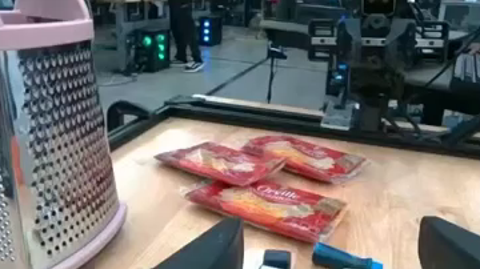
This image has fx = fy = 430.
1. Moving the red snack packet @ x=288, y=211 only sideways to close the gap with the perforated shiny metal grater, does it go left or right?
Left.
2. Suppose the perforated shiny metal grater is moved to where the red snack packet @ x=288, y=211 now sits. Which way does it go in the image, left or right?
Right.
